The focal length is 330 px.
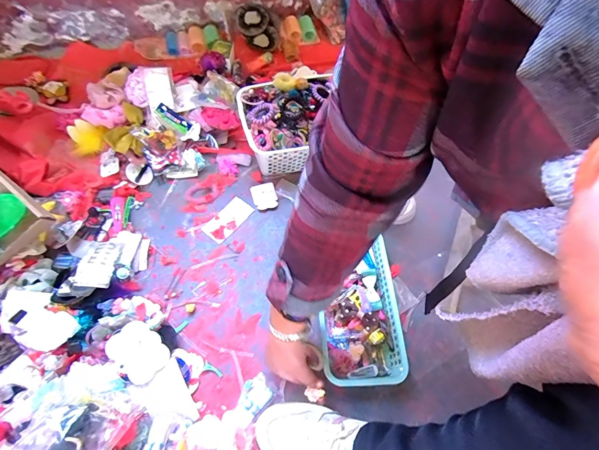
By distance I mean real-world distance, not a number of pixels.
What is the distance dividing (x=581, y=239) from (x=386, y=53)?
0.162 metres

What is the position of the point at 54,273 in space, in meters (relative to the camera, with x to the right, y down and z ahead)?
(-0.419, 0.083, 0.566)

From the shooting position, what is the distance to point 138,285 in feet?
1.912

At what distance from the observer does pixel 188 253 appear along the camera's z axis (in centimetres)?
62.4

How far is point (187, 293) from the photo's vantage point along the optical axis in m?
0.586

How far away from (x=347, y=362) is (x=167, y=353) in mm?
277

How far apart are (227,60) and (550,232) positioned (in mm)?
874

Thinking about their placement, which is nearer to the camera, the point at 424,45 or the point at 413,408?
the point at 424,45

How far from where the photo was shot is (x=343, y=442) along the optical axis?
418 millimetres

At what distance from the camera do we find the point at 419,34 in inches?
6.43

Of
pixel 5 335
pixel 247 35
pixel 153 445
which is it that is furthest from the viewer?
pixel 247 35

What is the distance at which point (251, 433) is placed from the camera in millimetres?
462

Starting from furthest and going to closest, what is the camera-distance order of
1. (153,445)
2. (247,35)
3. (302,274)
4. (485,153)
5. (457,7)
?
(247,35) → (153,445) → (302,274) → (485,153) → (457,7)

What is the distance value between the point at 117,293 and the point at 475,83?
59.4 cm

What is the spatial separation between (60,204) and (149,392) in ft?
1.329

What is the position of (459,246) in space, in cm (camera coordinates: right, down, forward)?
(31.0, 4.2, 64.4)

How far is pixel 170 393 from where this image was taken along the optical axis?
1.607ft

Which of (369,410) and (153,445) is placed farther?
(369,410)

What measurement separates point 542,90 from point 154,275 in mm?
614

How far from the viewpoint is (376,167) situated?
265 mm

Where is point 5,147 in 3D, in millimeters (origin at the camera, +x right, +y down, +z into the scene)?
(-593, -156, 669)

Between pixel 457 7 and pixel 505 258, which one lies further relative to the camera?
pixel 505 258

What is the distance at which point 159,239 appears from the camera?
0.635 meters
